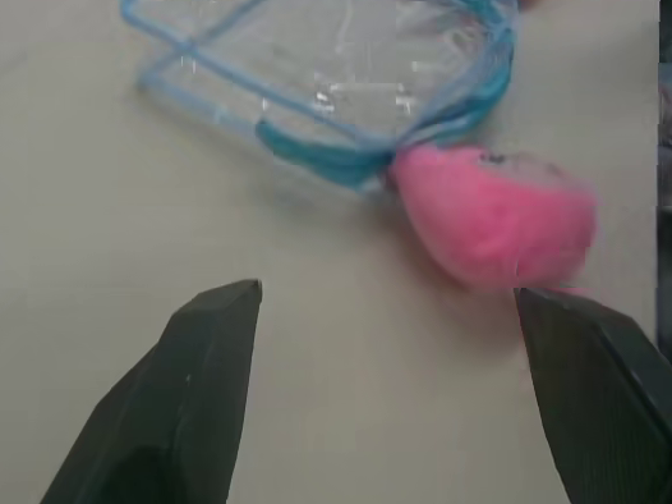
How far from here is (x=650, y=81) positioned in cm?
36.8

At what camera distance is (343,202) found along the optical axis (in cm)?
25.3

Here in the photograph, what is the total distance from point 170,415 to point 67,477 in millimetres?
13

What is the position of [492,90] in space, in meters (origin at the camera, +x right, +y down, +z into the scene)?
(0.094, -0.097, 0.302)

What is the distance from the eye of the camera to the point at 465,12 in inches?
14.77

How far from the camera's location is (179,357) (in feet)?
0.22

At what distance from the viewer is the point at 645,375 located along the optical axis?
0.06 metres

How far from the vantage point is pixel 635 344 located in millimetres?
67

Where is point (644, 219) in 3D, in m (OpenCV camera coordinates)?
(0.182, -0.019, 0.289)

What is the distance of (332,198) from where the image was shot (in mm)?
254

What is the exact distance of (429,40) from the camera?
1.145ft

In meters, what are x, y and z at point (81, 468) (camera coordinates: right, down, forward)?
(-0.029, 0.025, 0.057)

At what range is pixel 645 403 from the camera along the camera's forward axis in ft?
0.19
